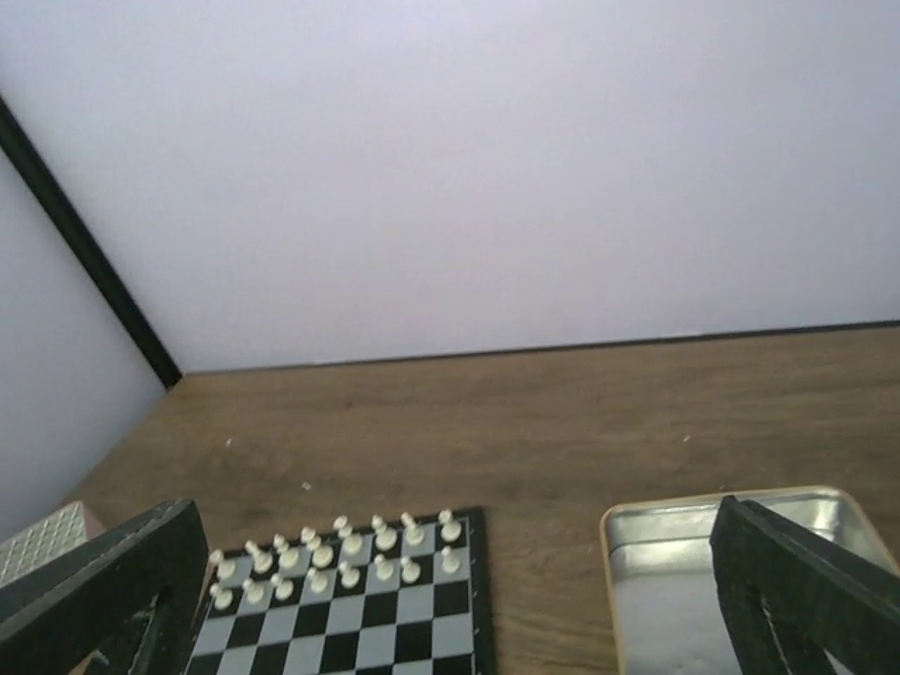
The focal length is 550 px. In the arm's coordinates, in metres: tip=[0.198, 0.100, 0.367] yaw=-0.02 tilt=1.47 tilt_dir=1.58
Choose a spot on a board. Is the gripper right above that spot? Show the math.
Board: at (391, 626)
Spot straight below the gripper: below the picture
Error right in the picture ≈ -0.147 m
Error up in the picture ≈ 0.199 m
Picture right, in the arm's axes = (cos(yaw), sin(yaw)) = (cos(-0.02), sin(-0.02)) = (1.000, -0.020)
Picture up, in the arm's axes = (-sin(yaw), cos(yaw)) = (0.020, 1.000)
Move = error right × picture right + error up × picture up = -0.147 × (1.000, -0.020) + 0.199 × (0.020, 1.000) = (-0.143, 0.202) m
Target = tip + move = (0.198, 0.100) + (-0.143, 0.202) = (0.055, 0.302) m
Length of the move = √((-0.143)² + 0.202²) = 0.247 m
Lined up (within 0.02 m)? 0.247 ≥ 0.02, so no
